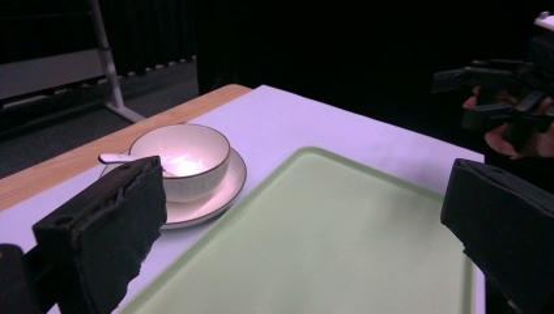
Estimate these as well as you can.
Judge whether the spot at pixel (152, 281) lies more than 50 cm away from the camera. no
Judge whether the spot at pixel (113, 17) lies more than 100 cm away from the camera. yes
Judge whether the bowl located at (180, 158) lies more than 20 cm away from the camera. yes
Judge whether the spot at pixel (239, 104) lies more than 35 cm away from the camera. yes
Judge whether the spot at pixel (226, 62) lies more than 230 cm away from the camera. no
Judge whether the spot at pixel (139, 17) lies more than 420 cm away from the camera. no
